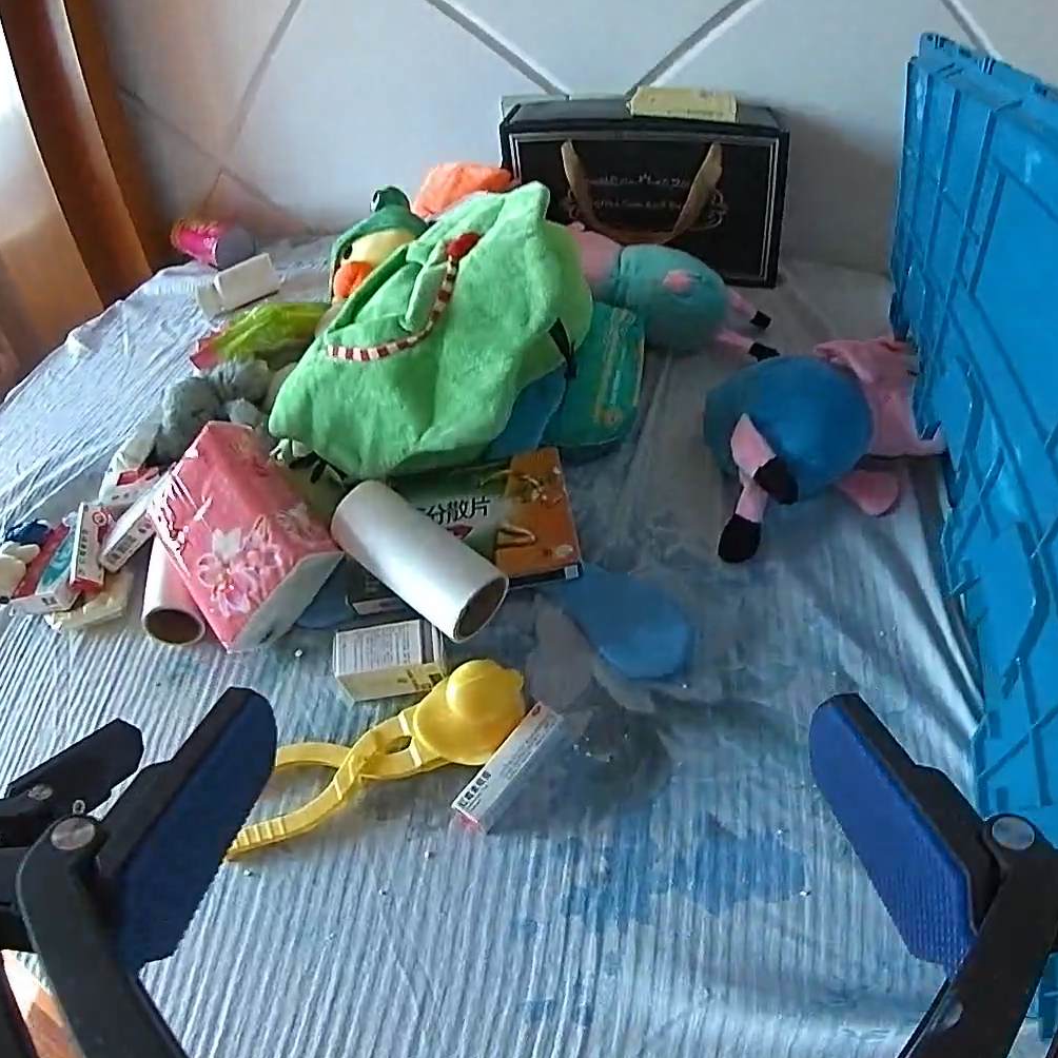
the green plush bag near (418,374)_width: 0.197m
lens-to-pink tissue pack near (242,541) distance: 0.354m
